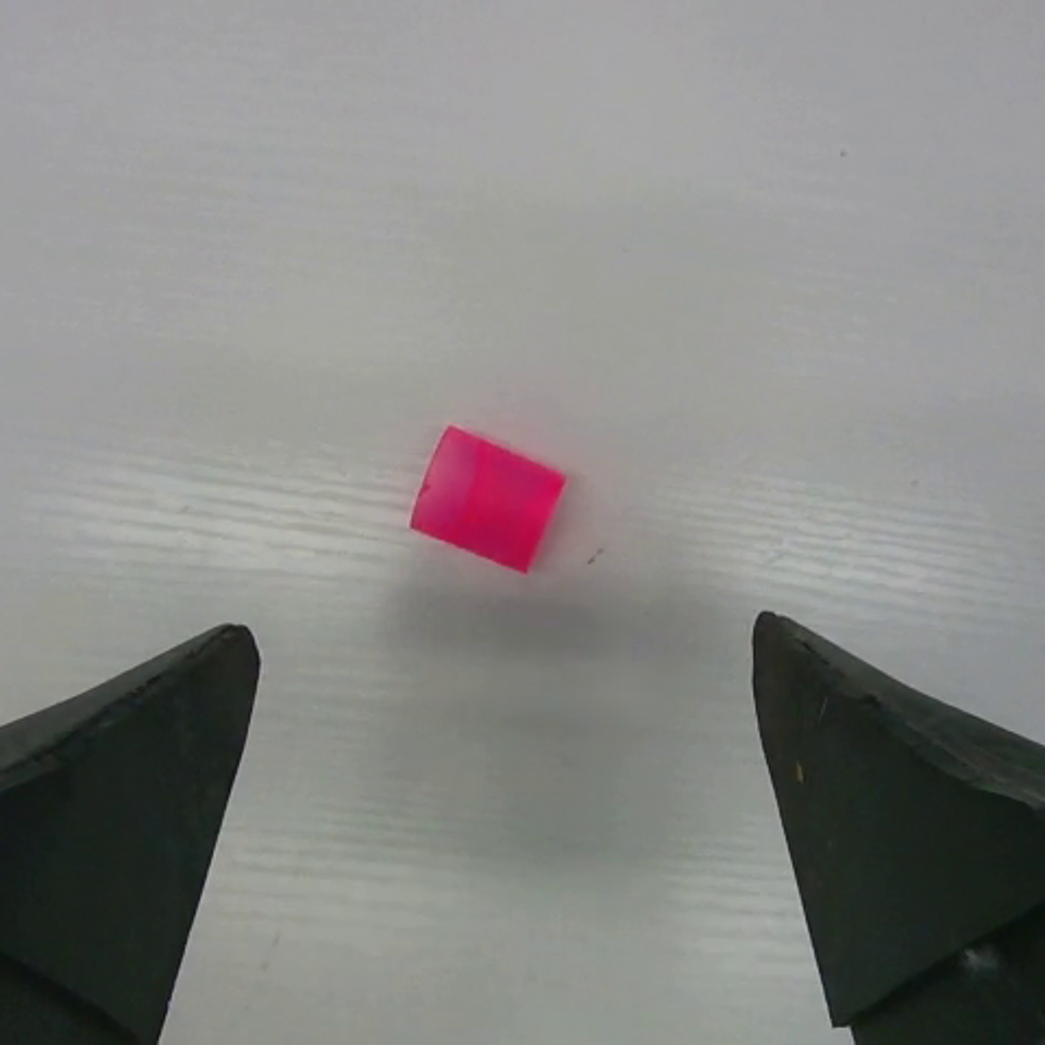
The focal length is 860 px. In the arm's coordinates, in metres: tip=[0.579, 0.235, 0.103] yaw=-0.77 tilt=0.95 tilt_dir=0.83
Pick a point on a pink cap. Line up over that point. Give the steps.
Pink cap: pixel (486, 499)
Going straight down, the gripper lands at: (520, 626)
Error right in the image ≈ -0.007 m
Error up in the image ≈ 0.029 m
Image right, in the arm's axes = (cos(yaw), sin(yaw)) = (cos(-0.77), sin(-0.77)) = (0.718, -0.696)
Image up, in the arm's axes = (-sin(yaw), cos(yaw)) = (0.696, 0.718)
Move = error right × image right + error up × image up = -0.007 × (0.718, -0.696) + 0.029 × (0.696, 0.718) = (0.015, 0.026) m
Target = tip + move = (0.579, 0.235) + (0.015, 0.026) = (0.594, 0.261) m
Length of the move = √(0.015² + 0.026²) = 0.030 m
Lined up before moving (within 0.02 m)? 0.030 ≥ 0.02, so no
